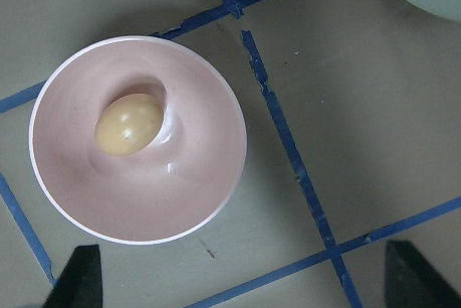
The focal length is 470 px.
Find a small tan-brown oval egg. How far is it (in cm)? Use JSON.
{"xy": [131, 122], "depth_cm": 35.3}
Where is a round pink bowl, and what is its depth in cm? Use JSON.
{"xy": [151, 196], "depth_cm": 37.9}
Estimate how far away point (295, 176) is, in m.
0.40
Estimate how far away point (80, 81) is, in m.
0.35
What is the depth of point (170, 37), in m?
0.37
